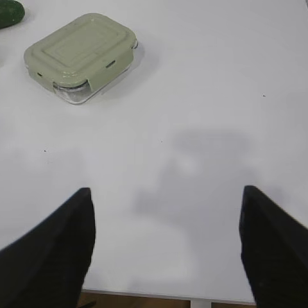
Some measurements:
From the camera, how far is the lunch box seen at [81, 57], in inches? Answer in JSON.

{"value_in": 16.2}

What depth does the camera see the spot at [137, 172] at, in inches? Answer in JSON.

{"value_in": 15.3}

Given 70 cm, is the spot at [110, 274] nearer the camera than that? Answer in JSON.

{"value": true}

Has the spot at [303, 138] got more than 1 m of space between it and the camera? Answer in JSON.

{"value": false}

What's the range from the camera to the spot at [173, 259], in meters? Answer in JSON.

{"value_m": 0.333}

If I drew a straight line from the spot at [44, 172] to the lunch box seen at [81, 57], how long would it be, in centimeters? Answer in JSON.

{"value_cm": 15.5}

